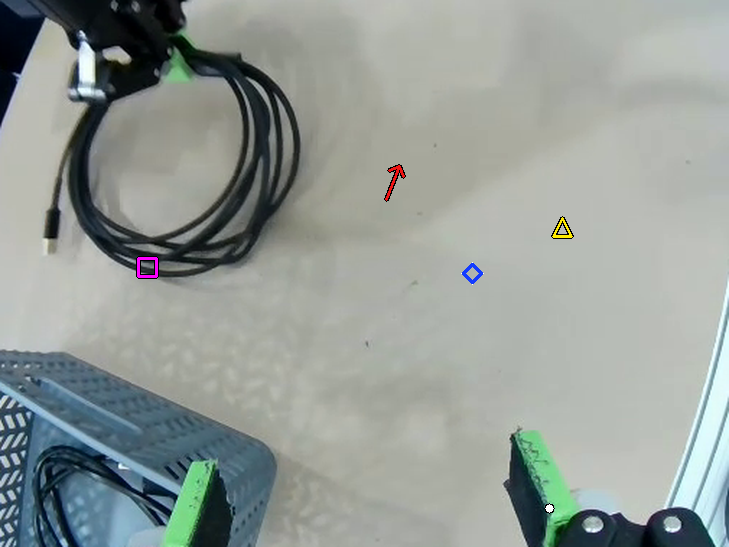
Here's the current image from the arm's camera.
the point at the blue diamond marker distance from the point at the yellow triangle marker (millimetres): 64
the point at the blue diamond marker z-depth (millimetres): 313
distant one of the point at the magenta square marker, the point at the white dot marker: point at the magenta square marker
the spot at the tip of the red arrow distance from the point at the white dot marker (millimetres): 257
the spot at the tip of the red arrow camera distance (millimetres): 323
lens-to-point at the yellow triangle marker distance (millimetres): 307
